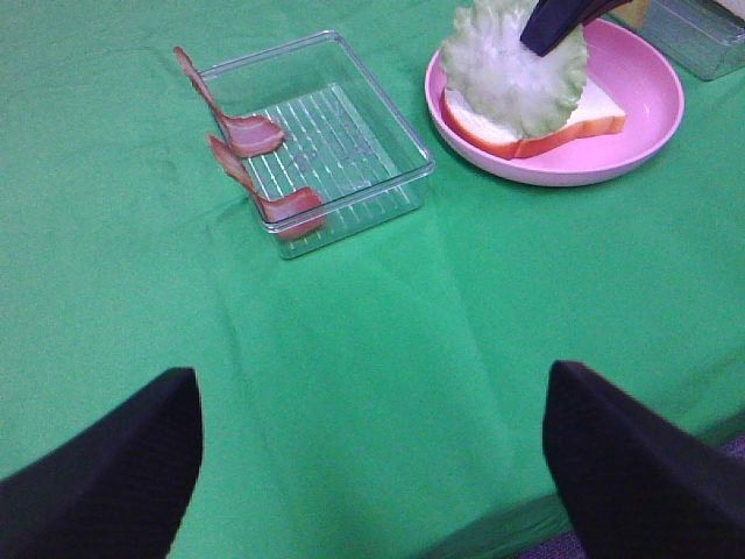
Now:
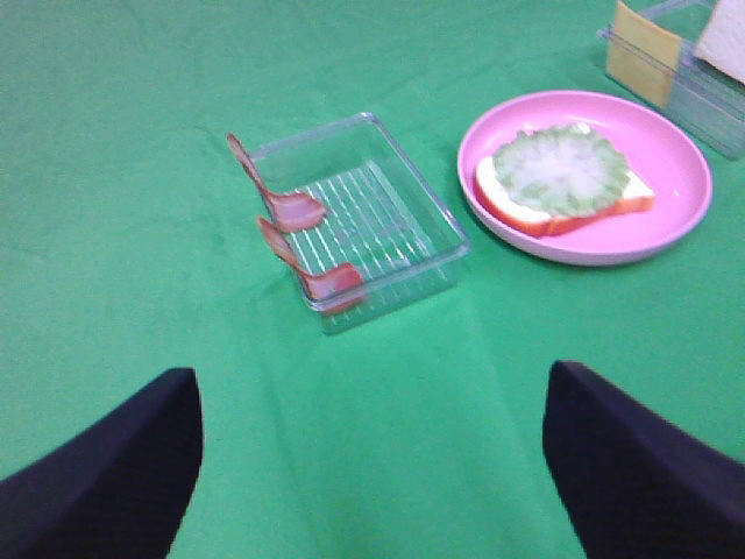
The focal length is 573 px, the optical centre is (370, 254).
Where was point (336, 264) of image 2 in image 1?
[296, 189]
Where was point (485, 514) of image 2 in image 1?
[447, 431]
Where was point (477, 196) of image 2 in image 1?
[444, 117]
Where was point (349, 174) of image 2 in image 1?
[311, 97]
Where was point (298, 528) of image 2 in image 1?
[255, 451]
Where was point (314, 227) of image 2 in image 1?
[273, 152]
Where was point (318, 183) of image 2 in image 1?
[277, 106]
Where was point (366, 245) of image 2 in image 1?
[327, 169]
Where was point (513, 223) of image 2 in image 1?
[480, 143]
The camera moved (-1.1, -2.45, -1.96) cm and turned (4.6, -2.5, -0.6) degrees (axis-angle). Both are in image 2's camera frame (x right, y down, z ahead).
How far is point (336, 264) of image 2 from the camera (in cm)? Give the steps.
Same point in image 1: (296, 189)
Lens distortion: small
With the camera's turn undone = (296, 189) rotated by (-4.6, 2.5, 0.6) degrees = (322, 235)
Parallax in y = 235 − 264 = -29 px
Pixels from centre = 235 − 254 = -19 px
Depth = (focal length × move down − pixels from centre × move ahead) / parallax = (573 × (-2.45) − (-19) × (-1.96)) / (-29) = (-1403.85 − 37.24) / (-29) = -1441.09 / (-29) = 49.7 cm
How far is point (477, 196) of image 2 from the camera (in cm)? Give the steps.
Same point in image 1: (444, 117)
Lens distortion: small
With the camera's turn undone = (444, 117) rotated by (-4.6, 2.5, 0.6) degrees = (469, 165)
Parallax in y = 165 − 196 = -31 px
Pixels from centre = 165 − 254 = -89 px
Depth = (focal length × move down − pixels from centre × move ahead) / parallax = (573 × (-2.45) − (-89) × (-1.96)) / (-31) = (-1403.85 − 174.44) / (-31) = -1578.29 / (-31) = 50.9 cm
